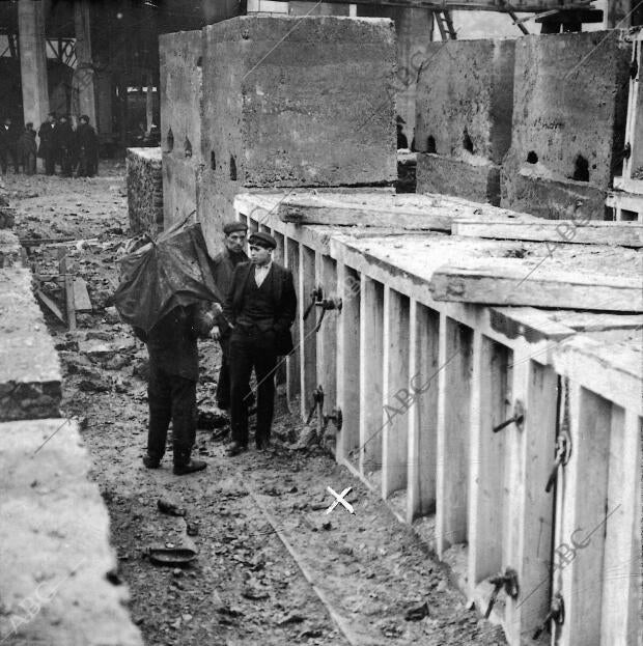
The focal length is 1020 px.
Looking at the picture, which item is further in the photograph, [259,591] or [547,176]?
[547,176]

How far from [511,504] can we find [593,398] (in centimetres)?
69

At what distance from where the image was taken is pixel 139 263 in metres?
6.28

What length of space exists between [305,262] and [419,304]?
2189 millimetres

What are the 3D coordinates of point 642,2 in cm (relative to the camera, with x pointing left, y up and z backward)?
(-393, 393, -1244)

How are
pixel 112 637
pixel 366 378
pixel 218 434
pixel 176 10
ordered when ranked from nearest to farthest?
1. pixel 112 637
2. pixel 366 378
3. pixel 218 434
4. pixel 176 10

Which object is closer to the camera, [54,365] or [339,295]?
[54,365]

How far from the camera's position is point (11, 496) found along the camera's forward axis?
10.5 feet

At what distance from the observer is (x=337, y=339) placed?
6.54 m

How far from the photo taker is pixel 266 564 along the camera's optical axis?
538cm

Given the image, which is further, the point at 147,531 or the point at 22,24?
the point at 22,24

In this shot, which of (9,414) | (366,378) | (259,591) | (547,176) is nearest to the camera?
(9,414)

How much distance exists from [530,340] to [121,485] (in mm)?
3385

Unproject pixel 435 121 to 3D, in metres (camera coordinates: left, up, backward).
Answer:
(-1.36, 2.41, -12.14)

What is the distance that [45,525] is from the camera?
3031 millimetres

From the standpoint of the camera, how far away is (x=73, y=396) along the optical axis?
27.0ft

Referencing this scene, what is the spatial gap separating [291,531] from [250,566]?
18.1 inches

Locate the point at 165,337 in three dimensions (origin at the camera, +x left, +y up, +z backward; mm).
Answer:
(997, -93, -6484)

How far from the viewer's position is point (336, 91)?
8711 millimetres

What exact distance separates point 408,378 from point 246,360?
180 centimetres

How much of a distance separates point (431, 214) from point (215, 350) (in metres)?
3.33

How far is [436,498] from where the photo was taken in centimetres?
533

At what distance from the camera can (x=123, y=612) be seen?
2781 mm
